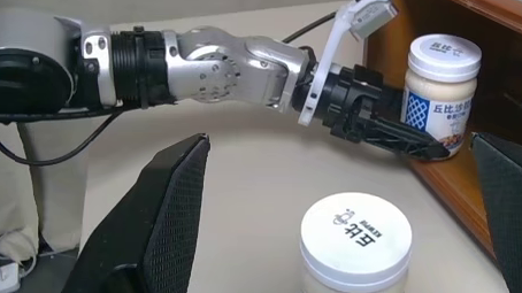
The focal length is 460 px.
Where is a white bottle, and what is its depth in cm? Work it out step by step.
Location: (357, 234)
Endpoints: (303, 270), (405, 271)
Span in the image = √((405 − 303)² + (271 − 270)²) = 102 px
Actual span ≈ 4.7 cm
Depth = focal length × actual span ÷ span in the image = 460 × 4.7 ÷ 102 = 21.2 cm
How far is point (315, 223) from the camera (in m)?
0.22
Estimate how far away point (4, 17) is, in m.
0.30
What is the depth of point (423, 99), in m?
0.35
